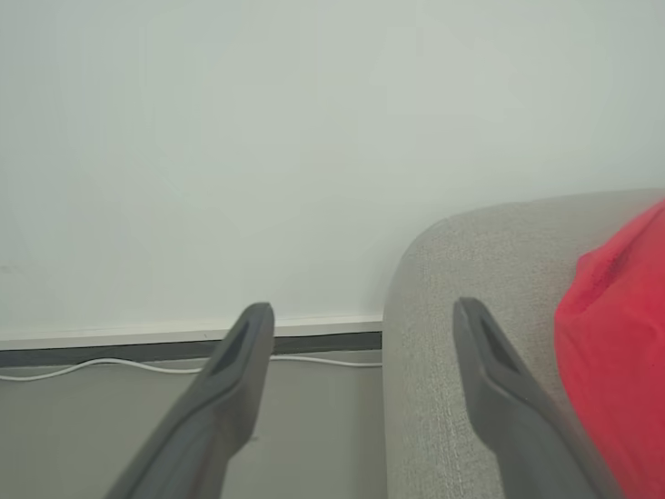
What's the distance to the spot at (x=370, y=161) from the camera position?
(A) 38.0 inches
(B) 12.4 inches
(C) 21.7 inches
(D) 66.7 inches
C
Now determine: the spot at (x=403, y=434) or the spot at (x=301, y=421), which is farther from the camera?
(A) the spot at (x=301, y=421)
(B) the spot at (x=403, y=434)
A
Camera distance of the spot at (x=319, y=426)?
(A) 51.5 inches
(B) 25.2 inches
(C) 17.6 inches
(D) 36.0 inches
B
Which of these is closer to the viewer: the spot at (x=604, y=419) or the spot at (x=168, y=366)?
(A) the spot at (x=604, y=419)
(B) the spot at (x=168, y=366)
A
